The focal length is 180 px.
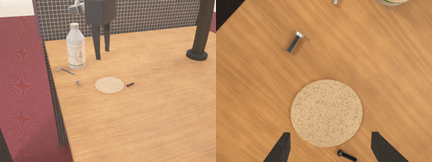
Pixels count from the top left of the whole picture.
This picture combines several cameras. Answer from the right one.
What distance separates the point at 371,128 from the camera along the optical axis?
256 mm

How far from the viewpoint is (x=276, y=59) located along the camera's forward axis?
0.23 m

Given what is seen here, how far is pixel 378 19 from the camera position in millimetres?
224

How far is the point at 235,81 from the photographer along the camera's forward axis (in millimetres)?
233

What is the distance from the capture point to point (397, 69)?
9.40 inches

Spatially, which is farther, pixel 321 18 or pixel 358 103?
pixel 358 103

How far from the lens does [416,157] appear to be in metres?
0.27

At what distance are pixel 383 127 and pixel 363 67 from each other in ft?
0.31

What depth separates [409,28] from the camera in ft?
0.75

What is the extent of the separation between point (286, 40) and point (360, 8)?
10.1 cm

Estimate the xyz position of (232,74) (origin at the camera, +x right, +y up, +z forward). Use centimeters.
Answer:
(-11.9, 0.9, 23.1)

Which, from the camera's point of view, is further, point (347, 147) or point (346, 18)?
point (347, 147)

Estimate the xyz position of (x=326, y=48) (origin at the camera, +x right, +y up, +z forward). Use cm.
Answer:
(0.3, 4.3, 22.9)

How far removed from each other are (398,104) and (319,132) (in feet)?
0.39

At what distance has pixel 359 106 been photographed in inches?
9.58

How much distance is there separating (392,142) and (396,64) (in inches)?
4.60

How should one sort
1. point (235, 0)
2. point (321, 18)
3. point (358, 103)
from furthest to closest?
point (235, 0), point (358, 103), point (321, 18)
